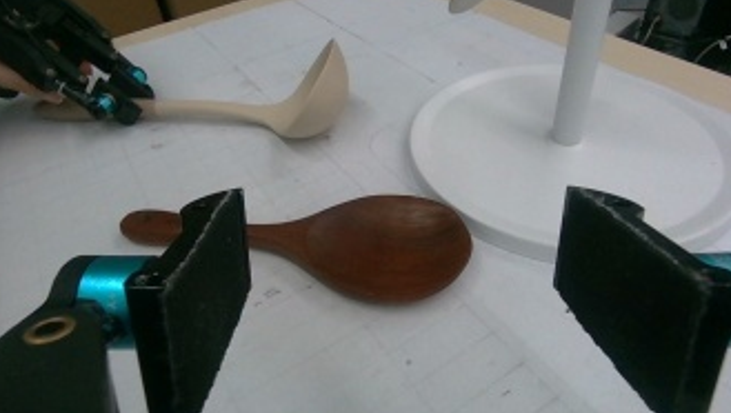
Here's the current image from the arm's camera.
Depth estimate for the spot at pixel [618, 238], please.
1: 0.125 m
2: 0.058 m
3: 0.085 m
3

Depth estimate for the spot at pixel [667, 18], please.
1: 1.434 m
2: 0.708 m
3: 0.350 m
1

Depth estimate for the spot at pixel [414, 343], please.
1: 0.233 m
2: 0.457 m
1

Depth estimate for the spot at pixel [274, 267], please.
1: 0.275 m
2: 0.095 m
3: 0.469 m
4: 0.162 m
1

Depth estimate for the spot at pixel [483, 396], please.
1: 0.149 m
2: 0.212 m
2

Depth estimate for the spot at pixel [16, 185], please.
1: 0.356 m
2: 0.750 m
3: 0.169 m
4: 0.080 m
1

